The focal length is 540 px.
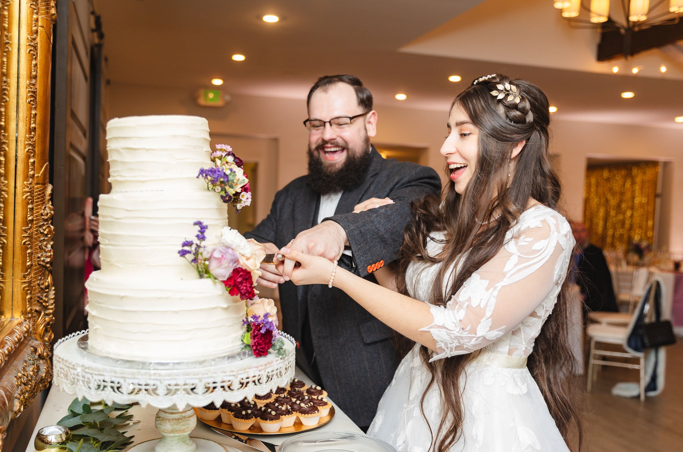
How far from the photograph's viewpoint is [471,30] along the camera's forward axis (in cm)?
601

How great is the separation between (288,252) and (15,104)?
85 cm

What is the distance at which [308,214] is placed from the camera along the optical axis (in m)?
2.47

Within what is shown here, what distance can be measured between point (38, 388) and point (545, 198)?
5.41ft

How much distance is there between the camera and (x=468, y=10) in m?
5.51

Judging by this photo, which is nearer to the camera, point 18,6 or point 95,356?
point 95,356

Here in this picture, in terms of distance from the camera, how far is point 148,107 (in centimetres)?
800

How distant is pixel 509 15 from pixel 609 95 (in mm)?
2748

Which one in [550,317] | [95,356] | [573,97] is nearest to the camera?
[95,356]

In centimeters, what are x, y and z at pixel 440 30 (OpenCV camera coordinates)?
(106, -210, 583)

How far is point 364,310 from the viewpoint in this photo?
2189 mm

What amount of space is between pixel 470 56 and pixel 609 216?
8.14 m

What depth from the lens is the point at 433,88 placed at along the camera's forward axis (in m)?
7.71

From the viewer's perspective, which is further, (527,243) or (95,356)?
(527,243)

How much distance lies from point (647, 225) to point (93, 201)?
36.3ft

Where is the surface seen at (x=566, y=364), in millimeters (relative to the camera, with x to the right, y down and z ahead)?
(766, 471, 1845)

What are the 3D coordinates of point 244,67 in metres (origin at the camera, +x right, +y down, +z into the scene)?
(-1.22, -1.99, 6.80)

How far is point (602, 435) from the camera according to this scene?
4207mm

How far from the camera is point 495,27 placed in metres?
6.08

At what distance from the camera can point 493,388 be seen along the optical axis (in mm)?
1635

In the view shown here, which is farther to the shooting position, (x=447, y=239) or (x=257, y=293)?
(x=447, y=239)

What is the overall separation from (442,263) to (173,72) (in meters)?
6.23

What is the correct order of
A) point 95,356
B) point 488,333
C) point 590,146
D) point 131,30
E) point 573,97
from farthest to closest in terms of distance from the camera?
point 590,146 → point 573,97 → point 131,30 → point 488,333 → point 95,356
